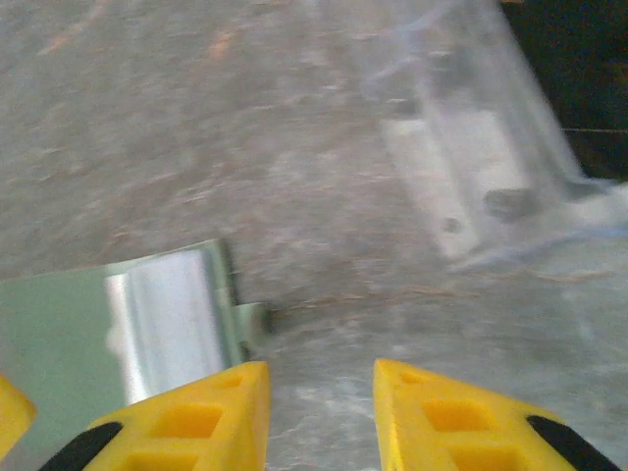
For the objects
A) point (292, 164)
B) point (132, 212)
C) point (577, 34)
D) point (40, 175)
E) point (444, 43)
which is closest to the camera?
point (577, 34)

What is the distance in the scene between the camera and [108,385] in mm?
285

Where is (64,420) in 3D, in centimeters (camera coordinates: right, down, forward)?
(-20.8, 15.4, 31.2)

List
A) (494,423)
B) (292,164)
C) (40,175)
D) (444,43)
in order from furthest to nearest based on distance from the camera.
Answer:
(40,175) > (292,164) > (444,43) > (494,423)

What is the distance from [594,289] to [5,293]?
1.441ft

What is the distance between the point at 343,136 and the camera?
19.6 centimetres

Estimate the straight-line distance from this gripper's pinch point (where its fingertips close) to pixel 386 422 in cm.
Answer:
2.0

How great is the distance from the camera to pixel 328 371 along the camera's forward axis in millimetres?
205

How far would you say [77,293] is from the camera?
11.74 inches

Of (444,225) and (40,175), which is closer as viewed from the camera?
(444,225)

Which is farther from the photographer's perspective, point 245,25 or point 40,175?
point 40,175

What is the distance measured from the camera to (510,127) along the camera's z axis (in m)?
0.16

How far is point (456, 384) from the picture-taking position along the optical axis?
2.99 inches

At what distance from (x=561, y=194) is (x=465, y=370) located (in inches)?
3.42

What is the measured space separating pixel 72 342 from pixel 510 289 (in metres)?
0.32

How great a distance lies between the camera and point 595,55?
0.486ft

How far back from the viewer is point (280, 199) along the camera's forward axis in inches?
8.42

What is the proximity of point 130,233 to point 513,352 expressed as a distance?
0.24 meters

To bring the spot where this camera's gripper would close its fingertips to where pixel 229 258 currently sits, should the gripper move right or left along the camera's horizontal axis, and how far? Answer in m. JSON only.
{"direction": "left", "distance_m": 0.054}

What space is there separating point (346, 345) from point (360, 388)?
0.074 ft

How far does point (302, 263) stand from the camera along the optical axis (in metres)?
0.21

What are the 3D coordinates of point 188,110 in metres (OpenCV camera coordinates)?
(-0.082, -0.077, 0.241)

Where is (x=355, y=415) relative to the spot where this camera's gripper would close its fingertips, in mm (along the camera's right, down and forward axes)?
(19, 60, 105)

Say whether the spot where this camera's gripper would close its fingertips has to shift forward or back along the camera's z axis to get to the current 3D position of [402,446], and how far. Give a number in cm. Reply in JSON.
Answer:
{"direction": "back", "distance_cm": 3.0}

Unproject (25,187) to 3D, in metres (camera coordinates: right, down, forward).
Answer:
(-0.251, -0.038, 0.325)

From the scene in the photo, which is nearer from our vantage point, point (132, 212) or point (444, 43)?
point (444, 43)

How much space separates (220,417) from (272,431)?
17.6 centimetres
